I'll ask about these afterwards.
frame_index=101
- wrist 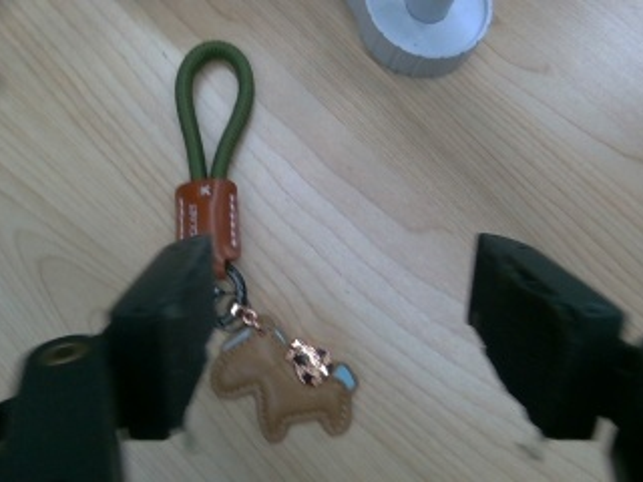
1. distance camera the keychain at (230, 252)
16.8 cm
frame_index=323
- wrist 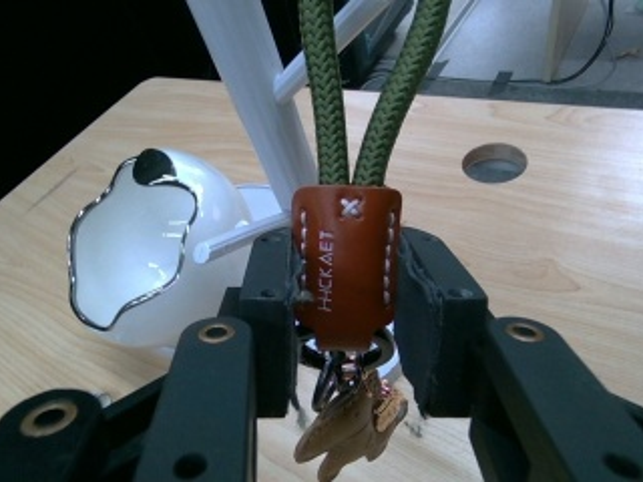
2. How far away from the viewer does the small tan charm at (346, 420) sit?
10.2 cm
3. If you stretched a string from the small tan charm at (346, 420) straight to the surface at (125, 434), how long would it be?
5.4 cm
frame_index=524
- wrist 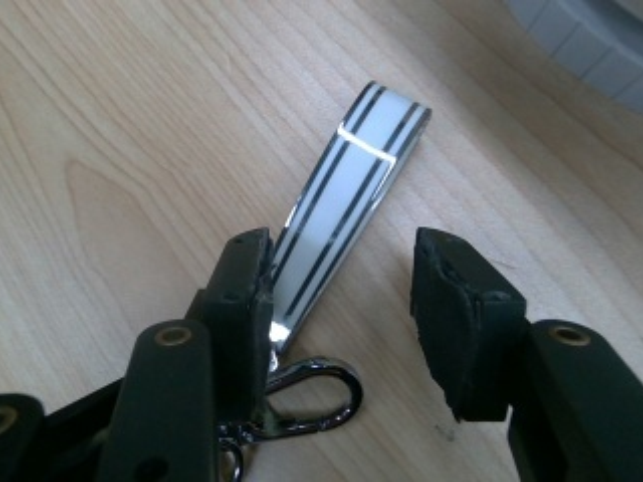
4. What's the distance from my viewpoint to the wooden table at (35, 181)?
13.0 cm
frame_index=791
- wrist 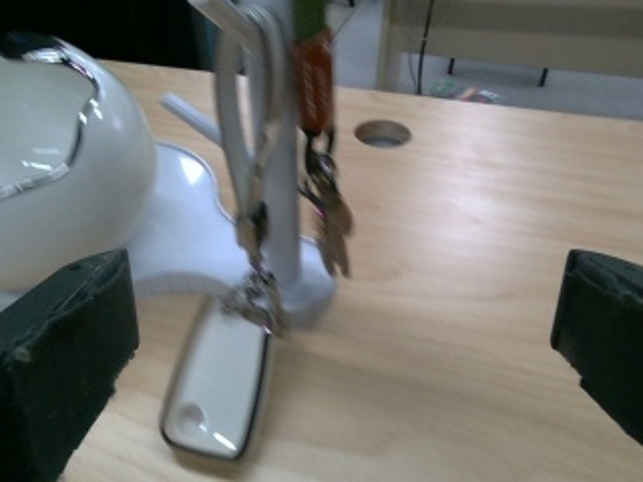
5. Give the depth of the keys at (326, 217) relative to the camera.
20.4 cm
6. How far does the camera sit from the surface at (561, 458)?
18.4 cm
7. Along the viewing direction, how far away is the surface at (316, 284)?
23.5 cm
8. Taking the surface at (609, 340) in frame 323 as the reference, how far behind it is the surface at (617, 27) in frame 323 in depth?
134.2 cm
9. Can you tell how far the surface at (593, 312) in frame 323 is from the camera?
26.1 cm
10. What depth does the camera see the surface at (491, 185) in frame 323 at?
34.5 cm
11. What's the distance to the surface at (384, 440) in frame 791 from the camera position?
18.8 cm
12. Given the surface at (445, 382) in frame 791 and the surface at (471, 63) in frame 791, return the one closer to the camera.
The surface at (445, 382) in frame 791
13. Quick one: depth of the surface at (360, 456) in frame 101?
17.2 cm
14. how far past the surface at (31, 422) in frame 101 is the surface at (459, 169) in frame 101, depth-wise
14.5 cm
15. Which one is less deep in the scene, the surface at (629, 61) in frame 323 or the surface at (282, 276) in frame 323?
The surface at (282, 276) in frame 323
